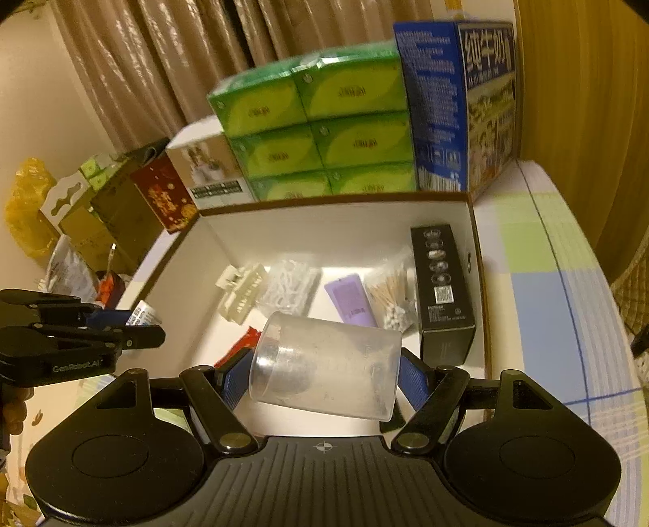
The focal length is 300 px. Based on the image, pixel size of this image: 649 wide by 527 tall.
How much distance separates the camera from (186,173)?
47.5 cm

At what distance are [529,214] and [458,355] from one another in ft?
0.936

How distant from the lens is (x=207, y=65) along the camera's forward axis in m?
1.083

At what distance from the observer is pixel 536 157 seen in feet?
1.499

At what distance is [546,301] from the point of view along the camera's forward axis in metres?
0.288

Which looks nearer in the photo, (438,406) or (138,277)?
(438,406)

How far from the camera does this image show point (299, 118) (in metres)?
0.370

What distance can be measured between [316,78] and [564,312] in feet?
1.355

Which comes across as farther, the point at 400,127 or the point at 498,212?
the point at 498,212

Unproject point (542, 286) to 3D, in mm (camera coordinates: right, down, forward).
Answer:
(268, 11, 302)

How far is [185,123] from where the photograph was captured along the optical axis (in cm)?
128.6

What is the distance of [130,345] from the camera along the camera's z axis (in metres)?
0.185

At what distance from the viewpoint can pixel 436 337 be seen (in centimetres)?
23.4

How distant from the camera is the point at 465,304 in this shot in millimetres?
231

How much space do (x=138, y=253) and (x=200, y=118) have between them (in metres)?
0.740

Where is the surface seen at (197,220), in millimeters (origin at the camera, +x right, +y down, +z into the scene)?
(-173, -79, 382)

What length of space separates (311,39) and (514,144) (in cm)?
100.3

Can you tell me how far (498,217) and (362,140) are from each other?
23.1cm

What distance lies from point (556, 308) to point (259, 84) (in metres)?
0.463

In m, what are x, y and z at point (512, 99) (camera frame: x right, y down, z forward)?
(0.322, -0.305, 0.376)

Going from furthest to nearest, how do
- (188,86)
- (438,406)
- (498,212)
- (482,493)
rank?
(188,86) → (498,212) → (438,406) → (482,493)

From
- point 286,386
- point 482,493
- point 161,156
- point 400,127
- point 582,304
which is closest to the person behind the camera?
point 482,493

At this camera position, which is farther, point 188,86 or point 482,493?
point 188,86
